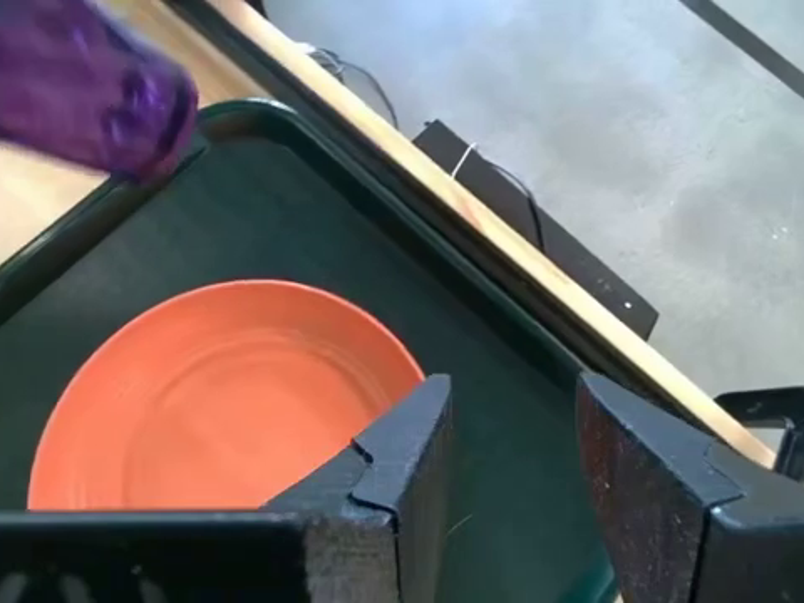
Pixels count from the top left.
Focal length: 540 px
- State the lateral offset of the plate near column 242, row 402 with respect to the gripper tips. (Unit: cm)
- About 16.7 cm left.
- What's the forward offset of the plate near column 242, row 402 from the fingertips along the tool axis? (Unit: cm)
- Roughly 22.7 cm ahead of the tips.
